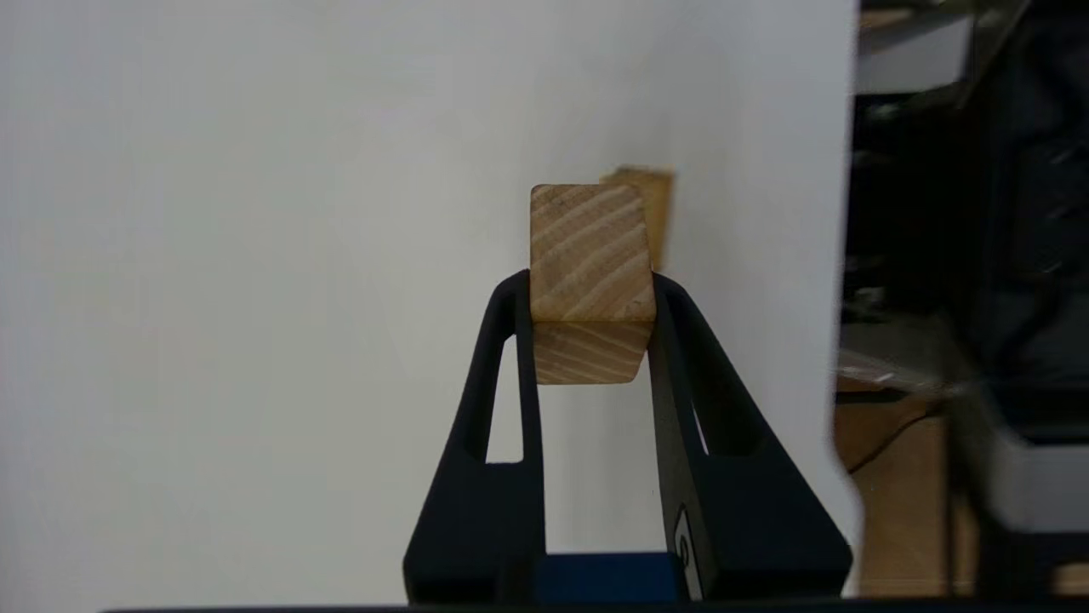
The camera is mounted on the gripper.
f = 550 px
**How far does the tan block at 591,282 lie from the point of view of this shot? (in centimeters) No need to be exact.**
The tan block at 591,282 appears at a camera distance of 12 centimeters.

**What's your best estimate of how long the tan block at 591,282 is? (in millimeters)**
In the real world, the longest dimension of the tan block at 591,282 is about 48 millimeters.

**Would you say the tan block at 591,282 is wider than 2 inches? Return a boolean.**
False

